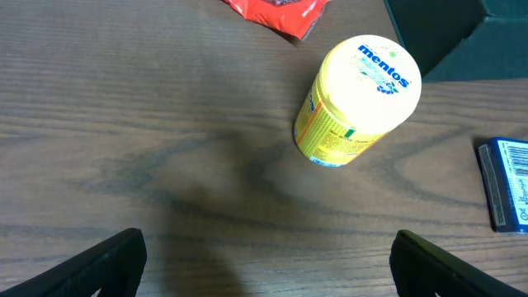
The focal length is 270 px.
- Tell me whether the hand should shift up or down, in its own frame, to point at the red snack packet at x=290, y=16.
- up
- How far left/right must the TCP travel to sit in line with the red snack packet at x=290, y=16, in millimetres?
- right by 22 millimetres
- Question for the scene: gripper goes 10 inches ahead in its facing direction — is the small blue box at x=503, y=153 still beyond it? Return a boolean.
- false
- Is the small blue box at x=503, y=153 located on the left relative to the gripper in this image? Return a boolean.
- false
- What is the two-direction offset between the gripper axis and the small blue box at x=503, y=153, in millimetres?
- right by 193 millimetres and down by 26 millimetres
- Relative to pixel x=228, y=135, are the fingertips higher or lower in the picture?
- lower
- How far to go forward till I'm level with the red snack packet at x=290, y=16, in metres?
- about 0.19 metres
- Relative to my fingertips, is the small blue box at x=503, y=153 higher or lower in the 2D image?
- higher
